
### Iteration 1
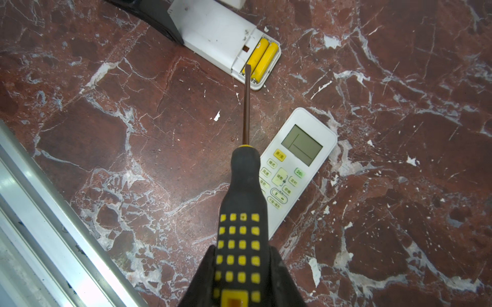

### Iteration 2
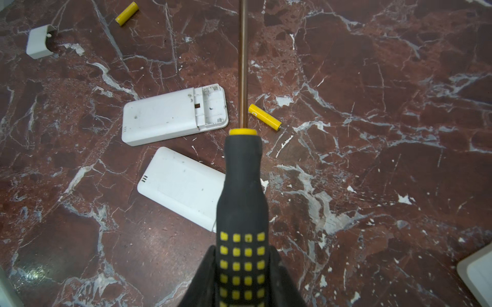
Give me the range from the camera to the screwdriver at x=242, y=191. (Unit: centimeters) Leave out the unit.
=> 7.0
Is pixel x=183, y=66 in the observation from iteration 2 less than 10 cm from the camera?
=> No
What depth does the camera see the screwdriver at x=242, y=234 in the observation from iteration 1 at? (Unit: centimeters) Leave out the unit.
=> 7.0
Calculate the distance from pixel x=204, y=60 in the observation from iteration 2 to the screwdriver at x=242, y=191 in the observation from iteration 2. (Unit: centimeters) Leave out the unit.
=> 23.3
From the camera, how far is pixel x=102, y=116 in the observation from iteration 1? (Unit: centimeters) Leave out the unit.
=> 19.5
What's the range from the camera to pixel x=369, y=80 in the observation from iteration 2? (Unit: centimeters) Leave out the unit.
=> 21.4
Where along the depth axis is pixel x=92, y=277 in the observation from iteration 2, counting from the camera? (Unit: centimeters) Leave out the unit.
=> 17.9
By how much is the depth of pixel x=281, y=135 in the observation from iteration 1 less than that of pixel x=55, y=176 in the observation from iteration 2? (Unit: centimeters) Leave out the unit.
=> 3.8
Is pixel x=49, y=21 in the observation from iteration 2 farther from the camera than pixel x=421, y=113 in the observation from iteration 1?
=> Yes
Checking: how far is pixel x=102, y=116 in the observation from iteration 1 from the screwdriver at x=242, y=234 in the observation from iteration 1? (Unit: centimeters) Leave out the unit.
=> 21.1
